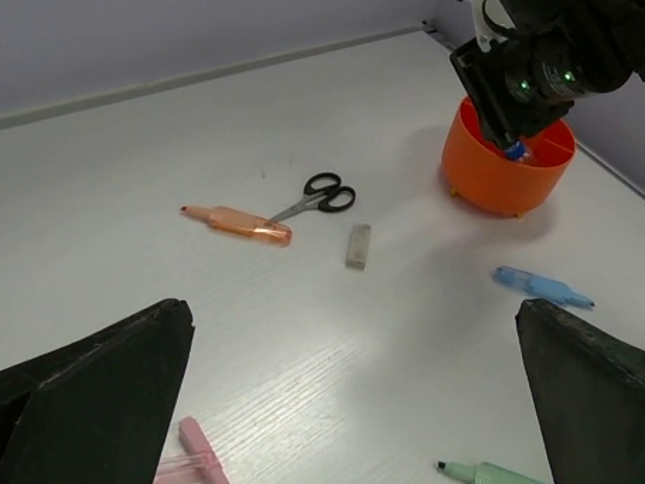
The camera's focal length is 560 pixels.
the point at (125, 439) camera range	116 mm.
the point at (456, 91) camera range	834 mm.
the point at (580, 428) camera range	103 mm.
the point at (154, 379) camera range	130 mm.
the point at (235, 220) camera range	584 mm.
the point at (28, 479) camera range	85 mm.
